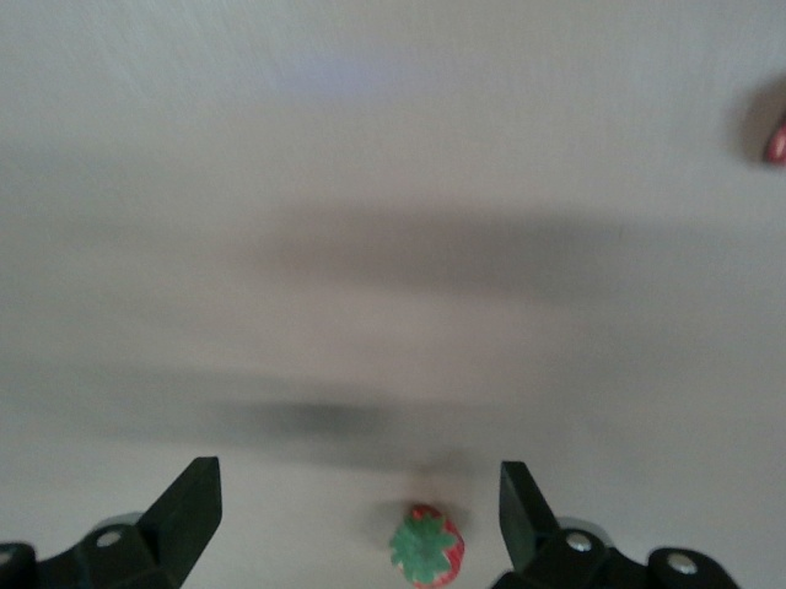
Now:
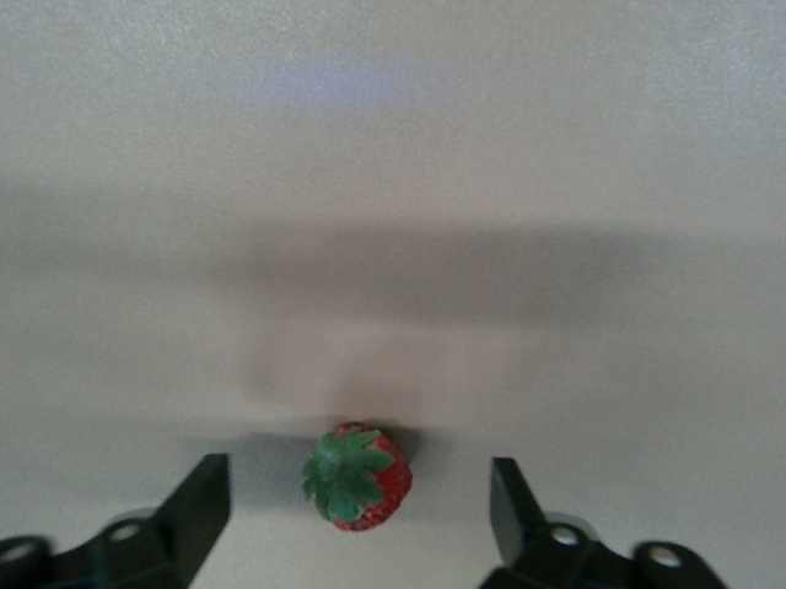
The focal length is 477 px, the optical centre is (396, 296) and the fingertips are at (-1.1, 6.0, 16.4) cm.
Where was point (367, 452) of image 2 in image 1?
[440, 536]
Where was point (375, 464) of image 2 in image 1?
[446, 545]
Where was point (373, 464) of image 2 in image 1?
[445, 545]
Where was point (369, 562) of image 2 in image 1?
out of view
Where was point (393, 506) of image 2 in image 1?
[455, 571]
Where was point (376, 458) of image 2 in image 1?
[446, 541]
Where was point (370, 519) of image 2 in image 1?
[441, 583]
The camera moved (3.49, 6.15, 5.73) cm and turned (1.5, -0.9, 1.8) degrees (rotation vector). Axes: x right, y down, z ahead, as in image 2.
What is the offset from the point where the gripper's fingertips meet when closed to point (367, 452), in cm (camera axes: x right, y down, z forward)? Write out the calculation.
Same point in image 1: (440, 536)
Lens distortion: small
Corrected for the turn = (440, 536) rotated by (-1.5, 0.9, -1.8) degrees = (456, 551)
Shift in y = 551 - 452 = 99 px
Pixels from centre = 551 - 296 = 255 px
Depth = (focal length * move down - pixels from centre * move ahead) / shift = (477 * 6.15 - 255 * 5.73) / 99 = (2933.55 - 1461.15) / 99 = 1472.4 / 99 = 14.9 cm
Right of the camera = (x - centre x) * depth / focal length = (367 - 396) * 14.9 / 477 = -0.9 cm
Down from the camera = (y - centre y) * depth / focal length = (452 - 296) * 14.9 / 477 = 4.9 cm
Offset = (right, down, depth) - fingertips = (-0.9, 4.9, 14.9) - (-1.1, 6.0, 16.4) = (0.2, -1.1, -1.5) cm
Between the fingers? maybe
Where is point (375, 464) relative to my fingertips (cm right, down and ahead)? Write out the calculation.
Same point in image 1: (446, 545)
Lens distortion: small
Corrected for the turn = (446, 545) rotated by (-1.5, 0.9, -1.8) degrees = (462, 560)
Shift in y = 560 - 464 = 96 px
Pixels from centre = 560 - 296 = 264 px
Depth = (focal length * move down - pixels from centre * move ahead) / shift = (477 * 6.15 - 264 * 5.73) / 96 = (2933.55 - 1512.72) / 96 = 1420.83 / 96 = 14.8 cm
Right of the camera = (x - centre x) * depth / focal length = (375 - 396) * 14.8 / 477 = -0.7 cm
Down from the camera = (y - centre y) * depth / focal length = (464 - 296) * 14.8 / 477 = 5.2 cm
Offset = (right, down, depth) - fingertips = (-0.7, 5.2, 14.8) - (-1.1, 6.0, 16.4) = (0.4, -0.8, -1.6) cm
Between the fingers? yes
